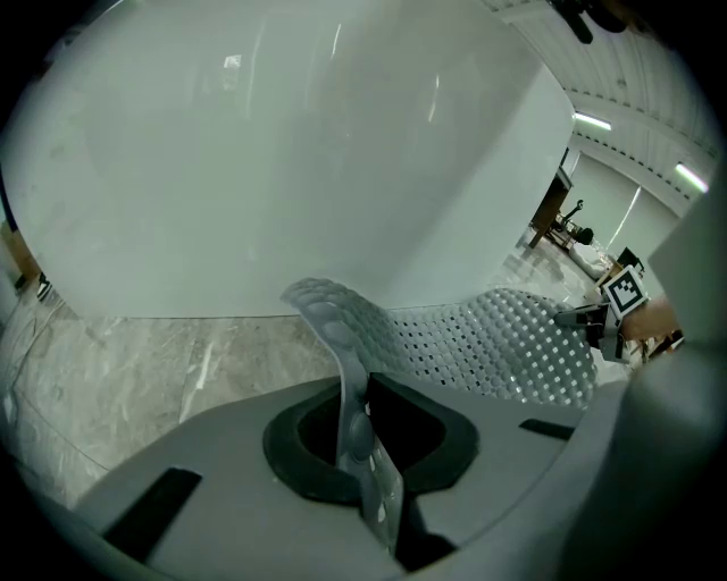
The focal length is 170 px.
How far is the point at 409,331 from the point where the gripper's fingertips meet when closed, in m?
0.249

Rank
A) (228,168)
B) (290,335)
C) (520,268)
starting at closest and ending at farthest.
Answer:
(228,168), (290,335), (520,268)

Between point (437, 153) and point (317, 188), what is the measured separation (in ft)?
0.506

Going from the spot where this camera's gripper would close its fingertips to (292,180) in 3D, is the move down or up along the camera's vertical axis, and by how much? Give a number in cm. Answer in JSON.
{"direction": "up", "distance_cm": 17.4}

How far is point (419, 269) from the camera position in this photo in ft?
1.050

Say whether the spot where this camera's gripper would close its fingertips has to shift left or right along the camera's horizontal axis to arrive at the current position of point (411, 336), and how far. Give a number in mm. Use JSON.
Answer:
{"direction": "right", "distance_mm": 88}

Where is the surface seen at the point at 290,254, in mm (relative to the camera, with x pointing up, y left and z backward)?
(51, 107, -234)

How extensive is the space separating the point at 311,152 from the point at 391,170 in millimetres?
93

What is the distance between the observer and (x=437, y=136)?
0.153m

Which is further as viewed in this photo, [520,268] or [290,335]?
[520,268]

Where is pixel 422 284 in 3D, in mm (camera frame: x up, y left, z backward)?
(12, -121, -353)

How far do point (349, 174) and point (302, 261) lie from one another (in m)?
0.139

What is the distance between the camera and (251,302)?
0.282 metres

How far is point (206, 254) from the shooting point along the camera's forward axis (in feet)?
0.627

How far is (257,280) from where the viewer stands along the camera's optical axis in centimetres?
25.2

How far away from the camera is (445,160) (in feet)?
0.584

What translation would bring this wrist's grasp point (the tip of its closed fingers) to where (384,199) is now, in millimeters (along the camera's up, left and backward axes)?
(171, -17, -96)

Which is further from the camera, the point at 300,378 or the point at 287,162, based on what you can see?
the point at 300,378

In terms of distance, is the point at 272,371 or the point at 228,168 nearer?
the point at 228,168

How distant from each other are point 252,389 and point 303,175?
311 mm

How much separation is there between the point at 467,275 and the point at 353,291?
272 mm

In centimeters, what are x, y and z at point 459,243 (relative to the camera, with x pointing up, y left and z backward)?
(8.8, -17.9, -29.5)

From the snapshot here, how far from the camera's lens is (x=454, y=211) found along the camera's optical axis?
241mm

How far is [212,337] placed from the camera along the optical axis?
0.856 ft

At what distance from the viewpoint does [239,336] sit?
27.8 centimetres

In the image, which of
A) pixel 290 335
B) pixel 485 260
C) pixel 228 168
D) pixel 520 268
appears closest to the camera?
pixel 228 168

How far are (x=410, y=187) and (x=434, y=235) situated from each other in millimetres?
98
